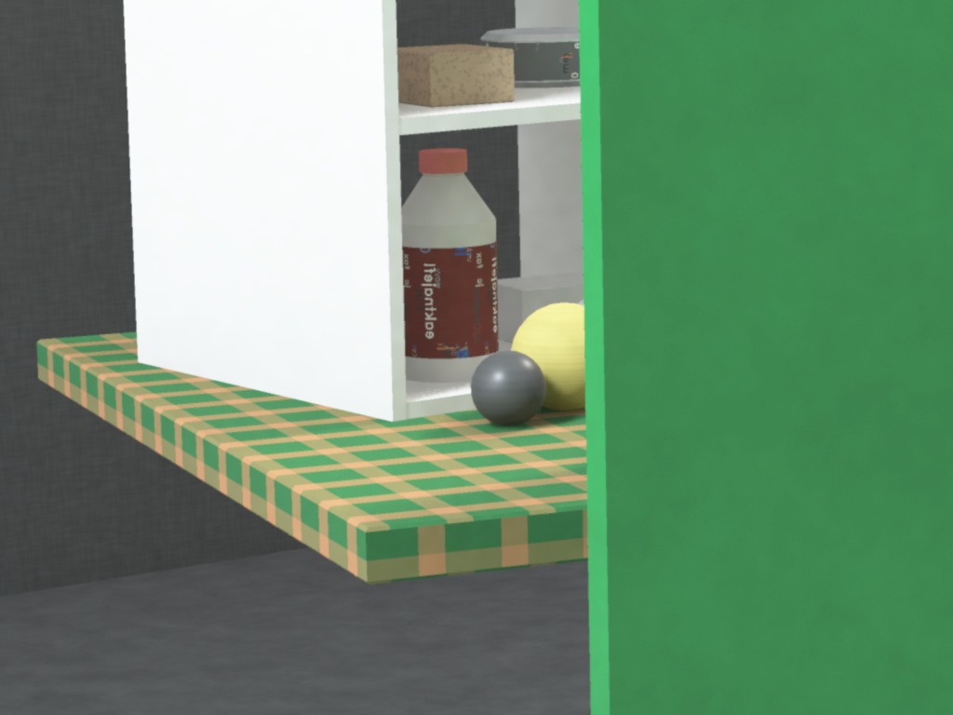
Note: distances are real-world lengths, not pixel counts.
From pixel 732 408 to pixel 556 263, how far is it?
998 millimetres

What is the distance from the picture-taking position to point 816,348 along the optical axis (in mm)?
1345

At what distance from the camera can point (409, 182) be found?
189.57 inches

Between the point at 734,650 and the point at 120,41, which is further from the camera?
the point at 120,41

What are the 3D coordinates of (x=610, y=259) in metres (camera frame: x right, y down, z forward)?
(0.054, -0.040, 1.305)

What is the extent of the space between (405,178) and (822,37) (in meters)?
3.496

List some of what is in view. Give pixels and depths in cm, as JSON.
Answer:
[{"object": "box", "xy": [455, 75], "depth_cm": 198.7}]

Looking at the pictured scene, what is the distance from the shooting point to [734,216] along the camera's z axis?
1322 mm

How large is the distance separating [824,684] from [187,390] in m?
0.779

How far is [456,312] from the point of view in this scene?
6.574 ft

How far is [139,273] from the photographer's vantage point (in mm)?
2166

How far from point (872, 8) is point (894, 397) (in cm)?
16.5

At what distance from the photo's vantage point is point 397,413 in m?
1.940

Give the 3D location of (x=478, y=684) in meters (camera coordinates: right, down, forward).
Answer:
(0.003, 0.407, 4.003)

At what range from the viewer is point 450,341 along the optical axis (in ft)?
6.582

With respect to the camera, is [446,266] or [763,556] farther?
[446,266]

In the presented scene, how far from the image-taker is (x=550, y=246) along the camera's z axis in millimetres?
2331

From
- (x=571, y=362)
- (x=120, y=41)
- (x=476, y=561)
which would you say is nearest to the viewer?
(x=476, y=561)
